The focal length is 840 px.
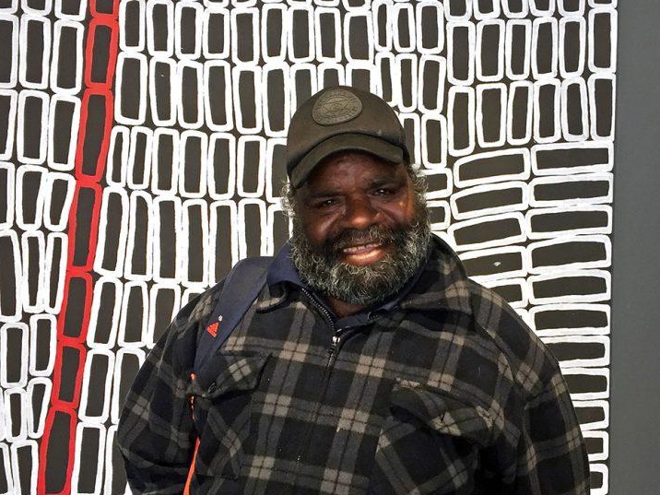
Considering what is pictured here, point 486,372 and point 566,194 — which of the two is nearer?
point 486,372

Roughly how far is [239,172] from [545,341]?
0.66 metres

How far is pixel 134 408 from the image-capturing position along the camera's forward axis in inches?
54.4

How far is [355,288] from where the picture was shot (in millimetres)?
1193

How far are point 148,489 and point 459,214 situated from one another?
0.74m

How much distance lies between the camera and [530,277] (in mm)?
1601

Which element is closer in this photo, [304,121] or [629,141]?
[304,121]

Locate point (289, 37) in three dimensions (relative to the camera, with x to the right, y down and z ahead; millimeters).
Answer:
(-73, -389, 1590)

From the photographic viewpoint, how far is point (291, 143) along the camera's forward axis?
1.26m

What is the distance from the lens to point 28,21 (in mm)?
1590

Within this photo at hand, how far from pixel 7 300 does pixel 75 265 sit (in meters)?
0.14

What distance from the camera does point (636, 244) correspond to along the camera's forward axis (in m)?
1.63

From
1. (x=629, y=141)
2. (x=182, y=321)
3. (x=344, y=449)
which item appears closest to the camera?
(x=344, y=449)

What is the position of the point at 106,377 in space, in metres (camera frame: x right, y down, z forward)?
(-0.42, 0.25, 1.62)

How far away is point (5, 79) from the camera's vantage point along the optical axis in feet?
5.23

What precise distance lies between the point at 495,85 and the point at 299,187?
541mm

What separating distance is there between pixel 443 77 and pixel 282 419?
75cm

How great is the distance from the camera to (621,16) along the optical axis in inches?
63.4

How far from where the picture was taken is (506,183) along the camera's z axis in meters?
1.59

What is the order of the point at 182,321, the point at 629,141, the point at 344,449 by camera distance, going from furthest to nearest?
the point at 629,141 > the point at 182,321 > the point at 344,449

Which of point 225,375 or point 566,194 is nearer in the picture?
point 225,375

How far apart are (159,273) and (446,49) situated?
682 mm

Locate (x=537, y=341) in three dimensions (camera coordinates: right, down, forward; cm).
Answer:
(31, 14, 125)
